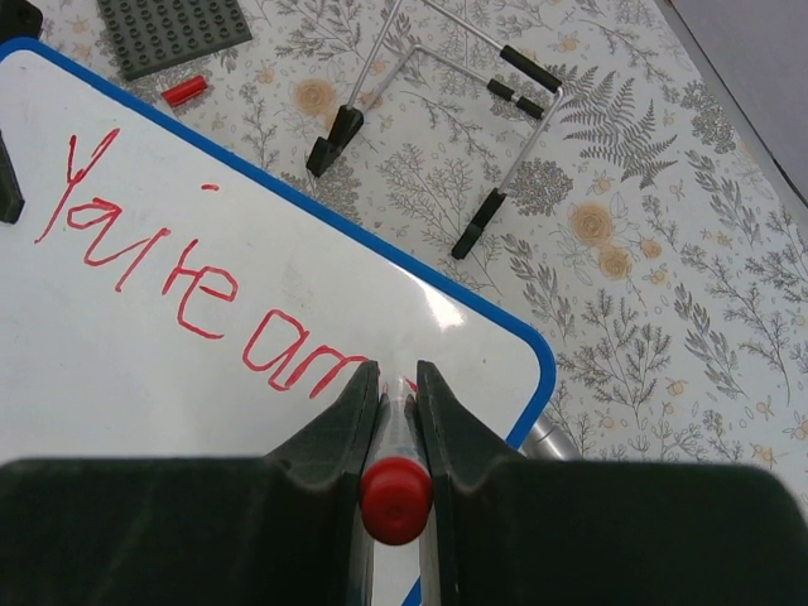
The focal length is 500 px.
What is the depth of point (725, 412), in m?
0.420
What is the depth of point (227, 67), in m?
0.480
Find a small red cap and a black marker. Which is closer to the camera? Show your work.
Small red cap: at (397, 486), depth ≈ 7.1 cm
Black marker: at (13, 202), depth ≈ 22.5 cm
Compare the depths: 7.1 < 22.5
Closer: small red cap
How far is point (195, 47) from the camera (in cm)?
47.6
